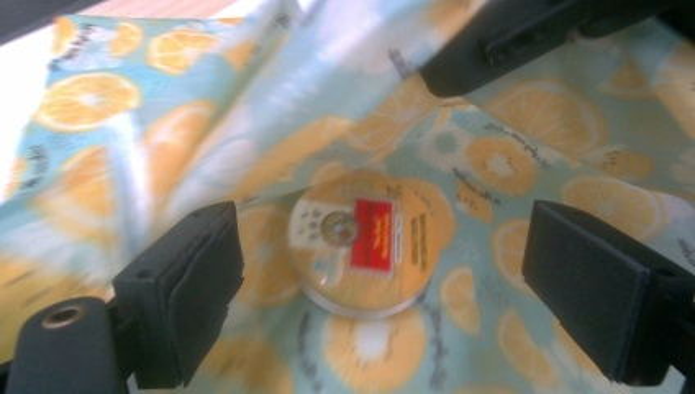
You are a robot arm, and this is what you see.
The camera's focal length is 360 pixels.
Of the round yellow tin @ (369, 247) and the spot at (459, 156), the one farther from the camera is the spot at (459, 156).
The bag @ (507, 164) has a depth from the camera of 223 mm.
The estimated depth of the spot at (492, 148) from the camera is 230 mm.
The z-distance from the camera to the spot at (22, 58) is 249 mm.
The spot at (69, 276) appears at a camera distance of 156 mm.
Ranking the spot at (205, 219) and the spot at (558, 138) by depth, the farther comes out as the spot at (558, 138).
The spot at (268, 352) lies at roughly 150 mm from the camera.
